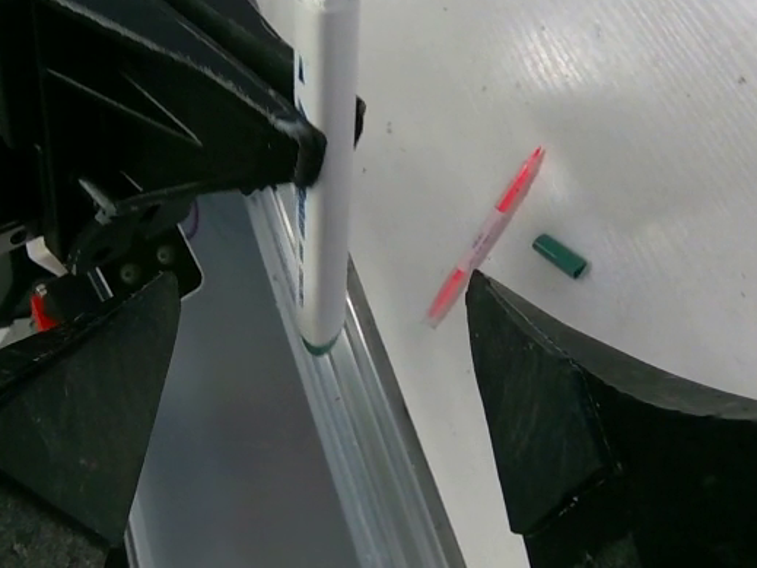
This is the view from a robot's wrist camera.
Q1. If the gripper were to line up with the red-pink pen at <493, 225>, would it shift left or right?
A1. right

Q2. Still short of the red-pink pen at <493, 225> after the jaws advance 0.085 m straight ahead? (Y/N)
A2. Y

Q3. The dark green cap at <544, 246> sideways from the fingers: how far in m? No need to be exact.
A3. right: 0.12 m

